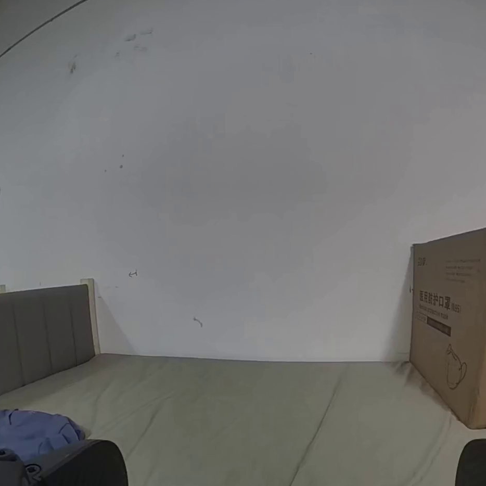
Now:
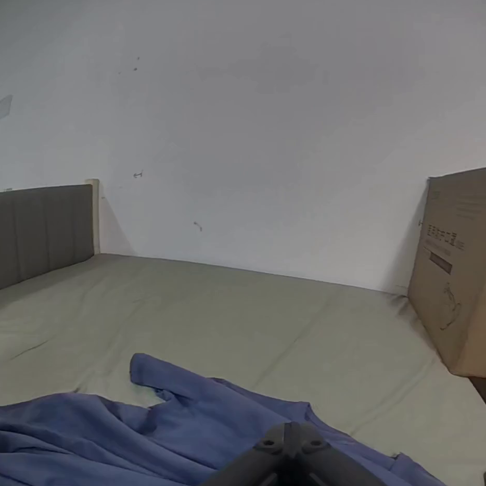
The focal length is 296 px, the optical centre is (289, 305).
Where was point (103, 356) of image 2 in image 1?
[133, 467]
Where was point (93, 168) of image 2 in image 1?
[86, 268]
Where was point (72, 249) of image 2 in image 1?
[73, 350]
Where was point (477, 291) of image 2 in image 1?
[480, 348]
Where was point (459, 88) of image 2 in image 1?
[425, 153]
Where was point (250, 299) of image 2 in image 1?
[263, 392]
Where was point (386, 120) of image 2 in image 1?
[365, 197]
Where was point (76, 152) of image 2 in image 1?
[68, 251]
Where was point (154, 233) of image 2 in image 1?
[154, 332]
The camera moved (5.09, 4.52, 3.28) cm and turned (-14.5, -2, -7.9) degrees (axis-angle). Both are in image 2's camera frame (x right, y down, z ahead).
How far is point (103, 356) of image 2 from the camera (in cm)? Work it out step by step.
Same point in image 1: (133, 467)
Lens distortion: too large to triangulate
Depth by eye ≈ 52.6 cm
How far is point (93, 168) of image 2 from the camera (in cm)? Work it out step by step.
Same point in image 1: (86, 268)
Lens distortion: too large to triangulate
Depth by eye ≈ 117.6 cm
